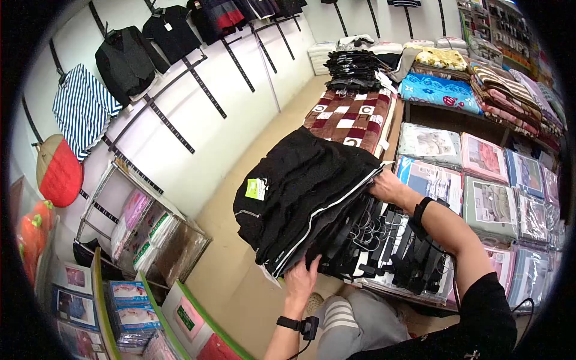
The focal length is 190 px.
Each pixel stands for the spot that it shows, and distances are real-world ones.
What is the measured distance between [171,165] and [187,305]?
4.367ft

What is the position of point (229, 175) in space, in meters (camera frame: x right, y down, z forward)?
(-0.727, -0.023, 2.104)

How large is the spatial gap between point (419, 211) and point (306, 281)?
0.317 m

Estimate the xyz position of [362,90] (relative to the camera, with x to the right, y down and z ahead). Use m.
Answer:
(0.465, -0.567, 1.035)

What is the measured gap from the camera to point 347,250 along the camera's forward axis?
22.17 inches

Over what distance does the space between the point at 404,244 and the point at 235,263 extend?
1571mm

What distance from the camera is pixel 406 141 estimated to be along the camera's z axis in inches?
32.96

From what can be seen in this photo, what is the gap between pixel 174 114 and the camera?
146.1 centimetres

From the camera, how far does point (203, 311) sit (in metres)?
0.993

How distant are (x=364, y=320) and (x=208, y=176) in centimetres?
189.3

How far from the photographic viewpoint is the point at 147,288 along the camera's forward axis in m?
0.805

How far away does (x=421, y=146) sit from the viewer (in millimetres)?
776

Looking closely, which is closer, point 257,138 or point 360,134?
point 360,134

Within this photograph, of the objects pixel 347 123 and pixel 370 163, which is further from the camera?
pixel 347 123

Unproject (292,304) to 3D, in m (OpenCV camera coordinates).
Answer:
(0.005, 0.316, 0.380)

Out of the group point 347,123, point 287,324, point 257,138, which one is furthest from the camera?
point 257,138

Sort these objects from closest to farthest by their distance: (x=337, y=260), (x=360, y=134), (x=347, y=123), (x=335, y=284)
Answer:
(x=337, y=260) < (x=360, y=134) < (x=347, y=123) < (x=335, y=284)

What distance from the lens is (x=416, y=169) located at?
0.728 metres

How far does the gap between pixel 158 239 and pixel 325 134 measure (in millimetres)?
1407

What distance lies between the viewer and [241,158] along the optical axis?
2.227 metres

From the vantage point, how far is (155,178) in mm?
1509

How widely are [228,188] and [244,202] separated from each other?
138.5 centimetres

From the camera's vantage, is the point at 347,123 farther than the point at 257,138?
No
